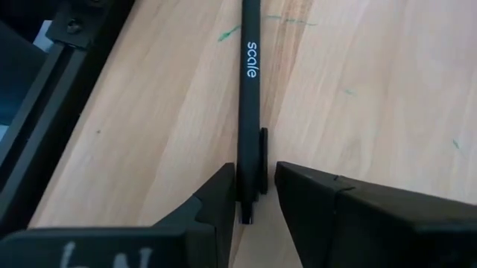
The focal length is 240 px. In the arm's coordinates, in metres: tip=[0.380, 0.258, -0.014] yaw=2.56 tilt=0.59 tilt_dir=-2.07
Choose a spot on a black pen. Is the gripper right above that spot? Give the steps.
Black pen: pixel (250, 97)
Where the gripper would land: (260, 175)
Offset right in the image ≈ -0.005 m
Offset up in the image ≈ 0.035 m
Image right, in the arm's axes = (cos(yaw), sin(yaw)) = (cos(2.56), sin(2.56)) = (-0.836, 0.549)
Image up, in the arm's axes = (-sin(yaw), cos(yaw)) = (-0.549, -0.836)
Move = offset right × image right + offset up × image up = -0.005 × (-0.836, 0.549) + 0.035 × (-0.549, -0.836) = (-0.015, -0.032) m
Target = tip + move = (0.380, 0.258) + (-0.015, -0.032) = (0.365, 0.226) m
Distance to move = √((-0.015)² + (-0.032)²) = 0.035 m
Lined up (within 0.02 m)? 0.035 ≥ 0.02, so no
